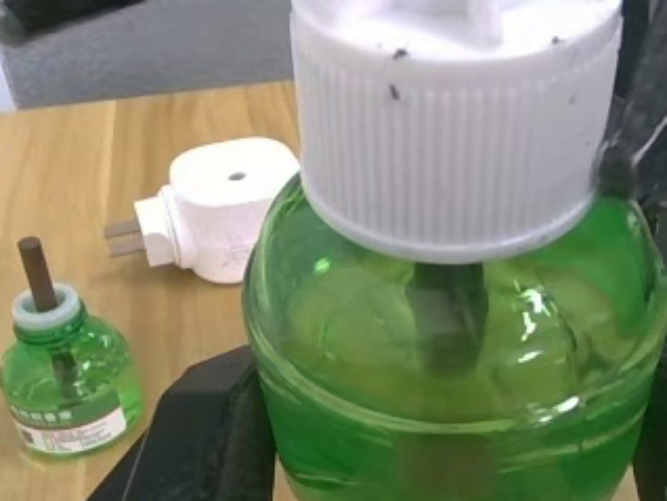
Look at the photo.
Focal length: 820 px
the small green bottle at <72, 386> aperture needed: 3.8 centimetres
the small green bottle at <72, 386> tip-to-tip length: 7.3 centimetres
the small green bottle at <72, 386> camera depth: 26.5 centimetres
